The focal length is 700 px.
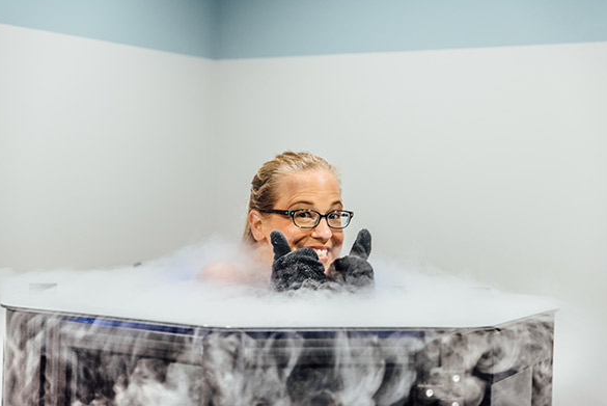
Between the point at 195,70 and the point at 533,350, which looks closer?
the point at 533,350

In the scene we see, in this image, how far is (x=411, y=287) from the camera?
204 cm

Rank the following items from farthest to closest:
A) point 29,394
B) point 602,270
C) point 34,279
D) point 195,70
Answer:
point 195,70
point 602,270
point 34,279
point 29,394

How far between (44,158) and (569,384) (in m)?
2.28

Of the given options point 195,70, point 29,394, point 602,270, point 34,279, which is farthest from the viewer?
point 195,70

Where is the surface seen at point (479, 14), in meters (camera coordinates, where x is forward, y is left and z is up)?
(3.00, -0.76, 0.81)

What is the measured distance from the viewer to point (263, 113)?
3462 millimetres

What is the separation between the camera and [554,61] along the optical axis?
288 centimetres

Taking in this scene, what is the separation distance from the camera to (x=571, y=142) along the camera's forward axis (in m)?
2.85

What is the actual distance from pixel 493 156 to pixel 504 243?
1.23 ft

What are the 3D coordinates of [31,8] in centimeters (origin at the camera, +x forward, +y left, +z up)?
(263, 102, 73)

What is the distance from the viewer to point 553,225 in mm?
2901

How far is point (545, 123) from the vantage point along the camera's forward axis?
290 centimetres

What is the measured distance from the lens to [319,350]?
1552mm

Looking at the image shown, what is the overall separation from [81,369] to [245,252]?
2.25 ft

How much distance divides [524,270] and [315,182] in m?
1.31

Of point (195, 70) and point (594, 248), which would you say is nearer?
point (594, 248)

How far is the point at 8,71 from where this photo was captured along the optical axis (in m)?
2.57

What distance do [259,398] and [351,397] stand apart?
0.68 ft

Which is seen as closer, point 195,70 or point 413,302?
point 413,302

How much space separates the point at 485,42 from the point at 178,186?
61.9 inches

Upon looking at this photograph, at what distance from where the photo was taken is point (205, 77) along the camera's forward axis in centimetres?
353

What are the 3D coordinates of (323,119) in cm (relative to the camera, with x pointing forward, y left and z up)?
(333, -9, 40)
